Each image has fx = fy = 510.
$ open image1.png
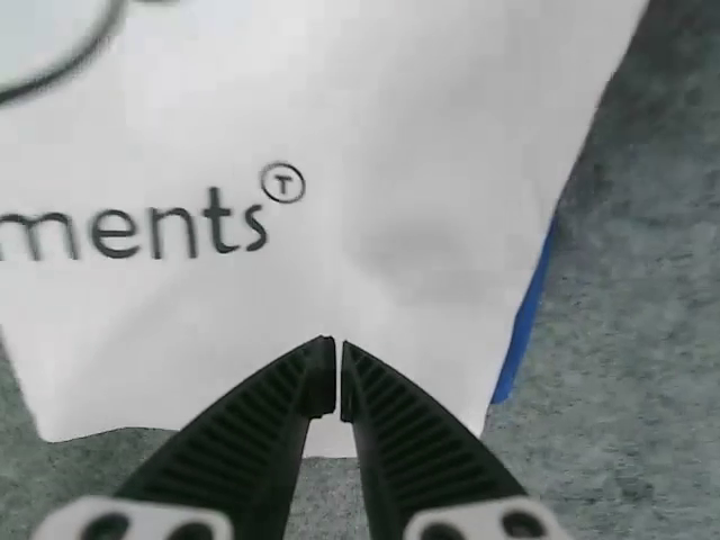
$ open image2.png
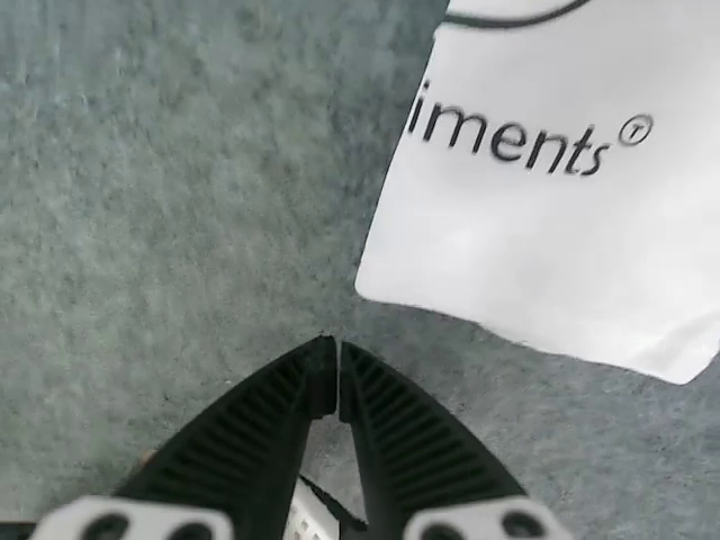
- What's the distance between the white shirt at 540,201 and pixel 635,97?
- 0.043 m
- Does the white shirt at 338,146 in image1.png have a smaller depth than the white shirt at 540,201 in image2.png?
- yep
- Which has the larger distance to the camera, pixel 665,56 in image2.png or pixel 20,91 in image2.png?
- pixel 20,91 in image2.png
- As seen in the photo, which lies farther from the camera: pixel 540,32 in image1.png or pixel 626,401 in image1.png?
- pixel 626,401 in image1.png
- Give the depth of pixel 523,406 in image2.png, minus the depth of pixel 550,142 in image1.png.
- 0.149 m
